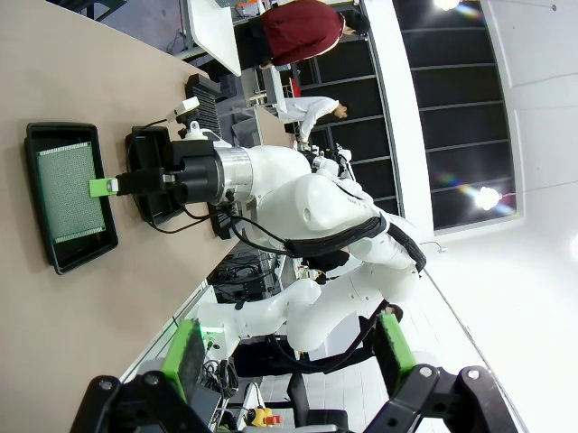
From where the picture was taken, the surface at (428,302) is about 3.75 m away.
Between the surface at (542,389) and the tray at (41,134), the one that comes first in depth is the tray at (41,134).
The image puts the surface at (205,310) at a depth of 1.00 m.
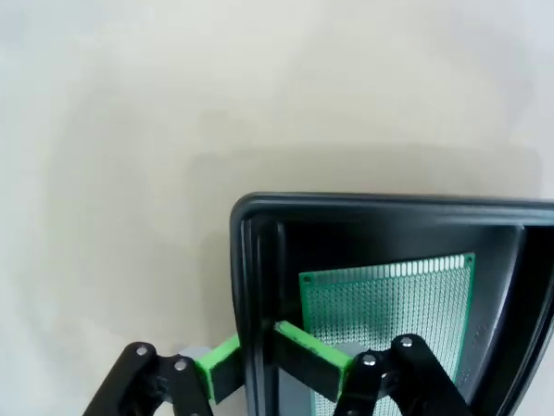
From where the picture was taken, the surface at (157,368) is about 0.10 m away.
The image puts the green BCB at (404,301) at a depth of 0.13 m.
